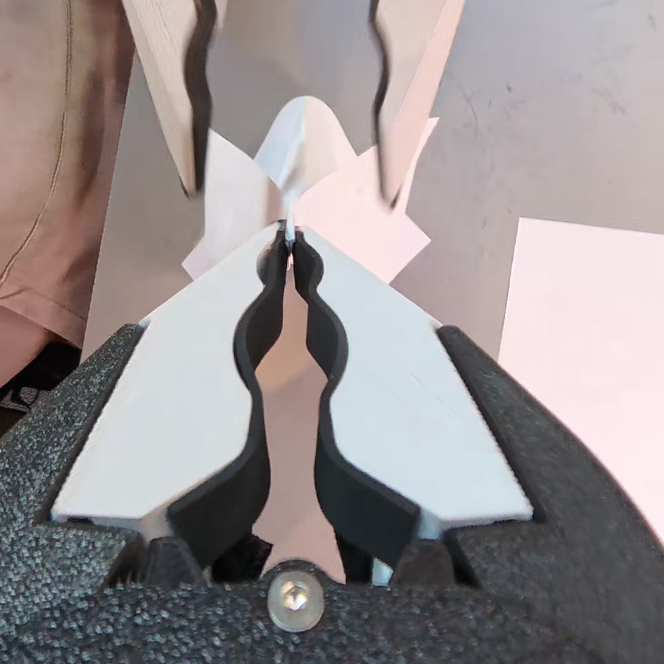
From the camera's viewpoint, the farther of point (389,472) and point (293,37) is point (293,37).
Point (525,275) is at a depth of 36 centimeters.
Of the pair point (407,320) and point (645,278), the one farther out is point (645,278).
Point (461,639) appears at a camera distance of 5 centimeters.
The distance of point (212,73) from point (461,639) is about 36 centimeters.
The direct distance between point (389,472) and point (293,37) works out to 34 centimeters.
